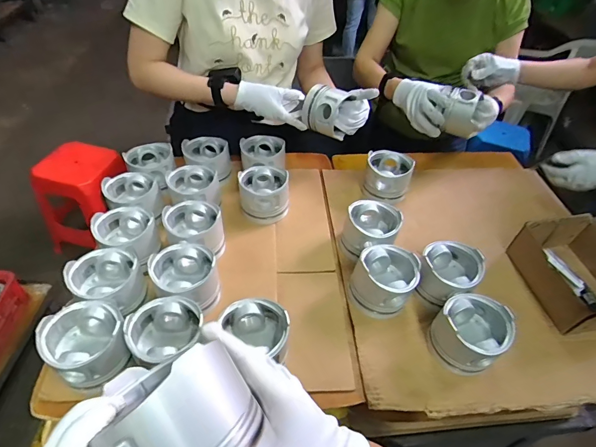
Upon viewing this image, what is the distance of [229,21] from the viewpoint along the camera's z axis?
0.776 metres

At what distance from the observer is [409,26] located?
1.040m

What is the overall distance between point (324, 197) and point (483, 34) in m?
0.621

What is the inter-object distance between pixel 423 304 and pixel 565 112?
1.837m

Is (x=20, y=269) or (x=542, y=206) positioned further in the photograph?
(x=20, y=269)

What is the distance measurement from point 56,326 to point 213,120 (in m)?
0.587

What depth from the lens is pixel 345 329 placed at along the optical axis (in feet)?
2.029

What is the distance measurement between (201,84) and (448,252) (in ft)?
1.981

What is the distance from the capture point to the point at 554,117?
2033 mm

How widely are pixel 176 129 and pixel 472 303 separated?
800mm

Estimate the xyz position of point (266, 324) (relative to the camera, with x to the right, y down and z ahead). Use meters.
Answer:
(-0.049, 0.157, 0.585)

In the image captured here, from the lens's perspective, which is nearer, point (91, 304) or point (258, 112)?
point (91, 304)

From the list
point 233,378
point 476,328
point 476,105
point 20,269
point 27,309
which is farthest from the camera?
point 20,269

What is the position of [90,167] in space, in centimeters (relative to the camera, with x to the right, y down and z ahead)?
(-87.4, -23.6, 158.0)

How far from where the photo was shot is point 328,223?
31.35 inches

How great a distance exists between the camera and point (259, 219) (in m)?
0.803

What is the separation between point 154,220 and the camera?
68.2 centimetres

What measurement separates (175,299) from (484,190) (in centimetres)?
70.0

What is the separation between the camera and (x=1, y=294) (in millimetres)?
1357

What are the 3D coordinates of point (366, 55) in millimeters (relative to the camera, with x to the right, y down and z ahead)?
(191, -466, 1041)

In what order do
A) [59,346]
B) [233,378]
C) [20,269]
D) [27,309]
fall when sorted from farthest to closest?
[20,269] > [27,309] > [59,346] > [233,378]

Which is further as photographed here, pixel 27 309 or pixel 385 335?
pixel 27 309

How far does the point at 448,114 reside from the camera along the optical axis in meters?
0.837
